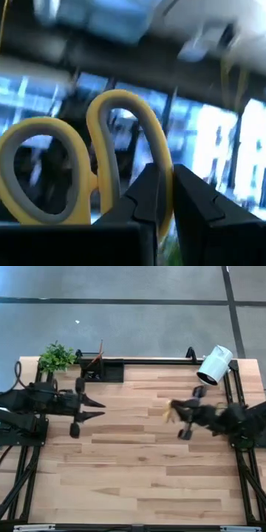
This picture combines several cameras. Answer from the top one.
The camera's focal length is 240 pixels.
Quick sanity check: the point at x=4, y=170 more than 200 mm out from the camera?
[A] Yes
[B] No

[B]

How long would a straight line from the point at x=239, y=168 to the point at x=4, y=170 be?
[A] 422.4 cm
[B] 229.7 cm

[A]

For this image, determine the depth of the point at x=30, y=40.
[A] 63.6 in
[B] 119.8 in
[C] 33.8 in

[B]

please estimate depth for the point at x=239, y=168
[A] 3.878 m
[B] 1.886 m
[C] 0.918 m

[A]

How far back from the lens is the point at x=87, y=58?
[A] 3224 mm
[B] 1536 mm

[A]

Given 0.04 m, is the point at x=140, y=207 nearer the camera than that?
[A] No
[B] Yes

[A]

